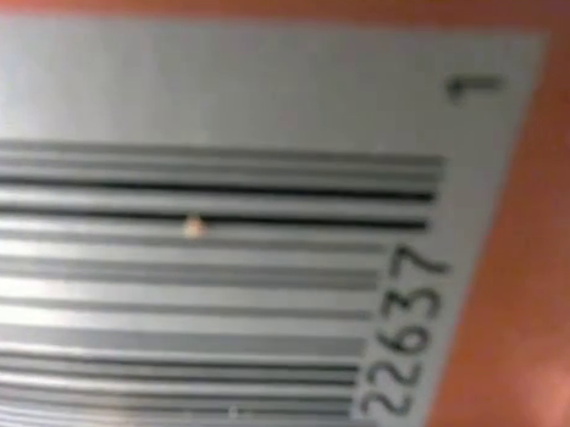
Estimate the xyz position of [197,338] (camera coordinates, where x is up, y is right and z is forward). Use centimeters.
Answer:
(-0.7, -0.5, 2.1)

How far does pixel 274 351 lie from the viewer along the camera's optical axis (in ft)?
0.07

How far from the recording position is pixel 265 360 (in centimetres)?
2.2

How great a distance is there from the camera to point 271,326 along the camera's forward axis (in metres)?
0.02

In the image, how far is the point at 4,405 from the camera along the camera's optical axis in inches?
1.31

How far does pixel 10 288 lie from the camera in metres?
0.02

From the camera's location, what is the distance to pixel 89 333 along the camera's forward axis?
0.83 inches

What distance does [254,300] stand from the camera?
20 mm

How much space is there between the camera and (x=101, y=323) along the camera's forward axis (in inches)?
0.82

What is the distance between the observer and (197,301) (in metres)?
0.02
